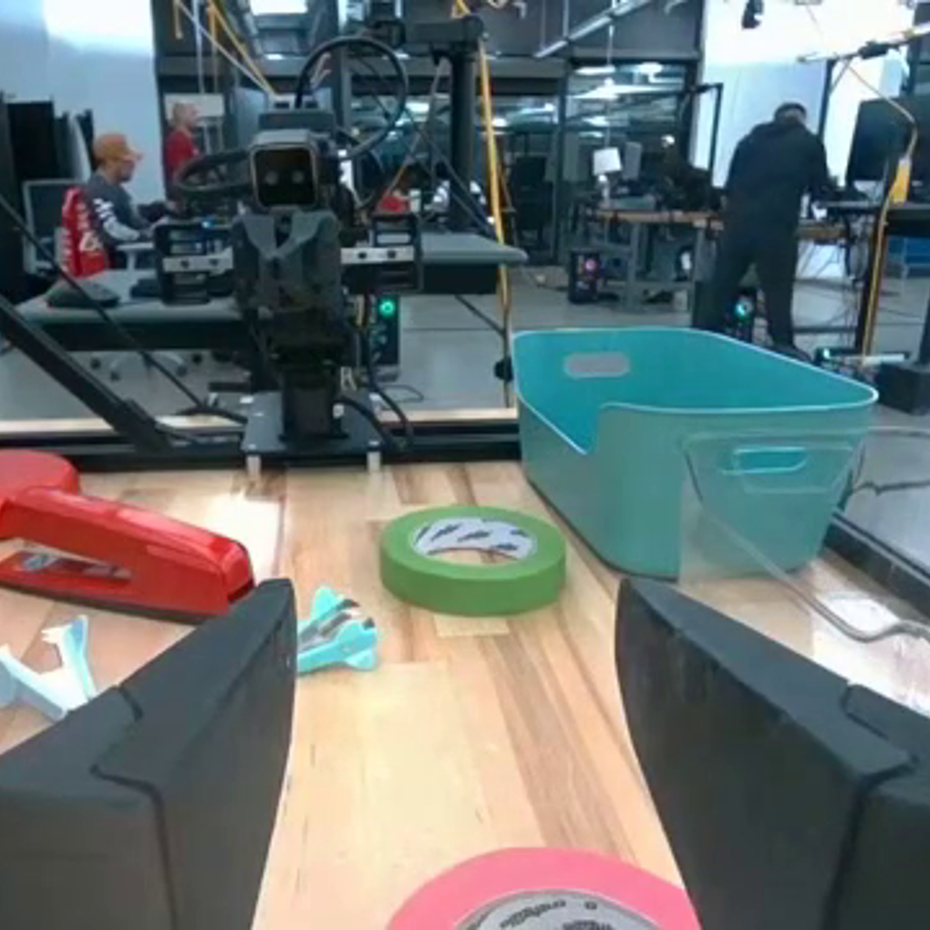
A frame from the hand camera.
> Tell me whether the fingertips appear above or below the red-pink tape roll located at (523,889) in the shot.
Above
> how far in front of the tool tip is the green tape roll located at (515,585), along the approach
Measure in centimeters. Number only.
34.5
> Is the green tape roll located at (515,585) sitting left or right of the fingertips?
right
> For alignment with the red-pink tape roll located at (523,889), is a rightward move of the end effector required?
Yes
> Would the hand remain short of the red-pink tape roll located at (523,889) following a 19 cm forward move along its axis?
No
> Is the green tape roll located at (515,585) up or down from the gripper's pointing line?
down
